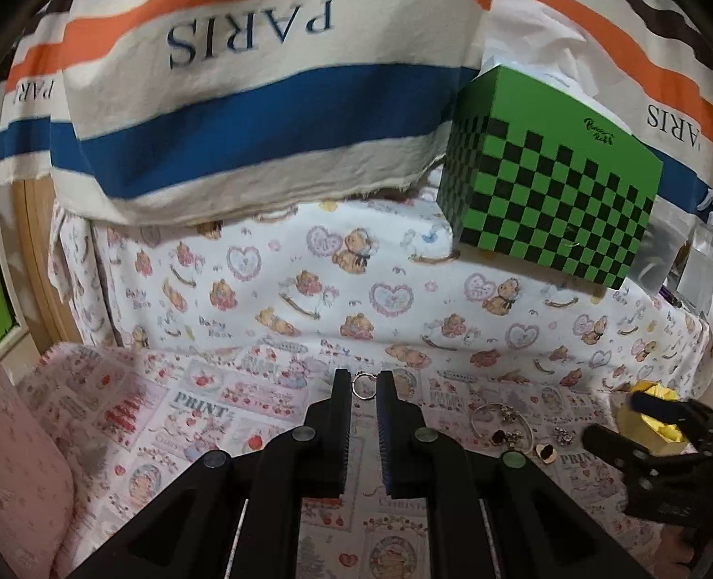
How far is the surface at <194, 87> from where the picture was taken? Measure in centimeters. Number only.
14
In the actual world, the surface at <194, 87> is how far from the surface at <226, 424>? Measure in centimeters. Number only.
25
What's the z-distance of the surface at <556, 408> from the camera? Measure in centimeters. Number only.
24
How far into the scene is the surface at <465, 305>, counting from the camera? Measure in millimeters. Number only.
234
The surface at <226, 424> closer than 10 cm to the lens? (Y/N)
N.
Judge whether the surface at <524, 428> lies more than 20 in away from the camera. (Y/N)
N.
